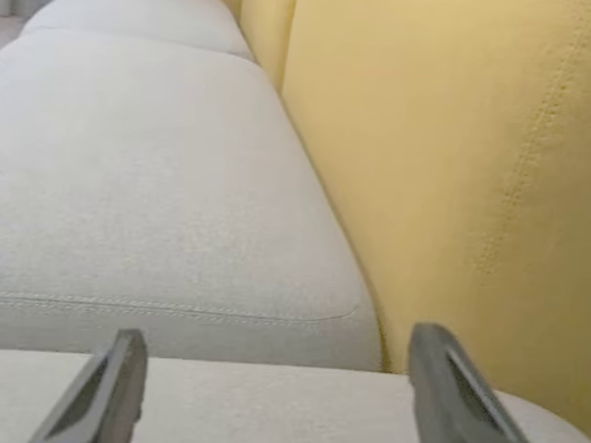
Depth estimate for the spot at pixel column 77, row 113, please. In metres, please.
~0.850 m
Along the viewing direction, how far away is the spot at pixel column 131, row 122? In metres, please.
~0.857 m
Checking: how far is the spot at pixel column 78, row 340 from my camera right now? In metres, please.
~0.517 m
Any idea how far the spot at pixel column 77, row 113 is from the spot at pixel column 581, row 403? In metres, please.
~0.676 m
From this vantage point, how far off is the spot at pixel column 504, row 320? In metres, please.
~0.546 m
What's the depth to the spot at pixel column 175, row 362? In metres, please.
~0.435 m
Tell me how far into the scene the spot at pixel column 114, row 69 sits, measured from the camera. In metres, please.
~1.111 m
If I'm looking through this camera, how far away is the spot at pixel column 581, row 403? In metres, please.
~0.579 m
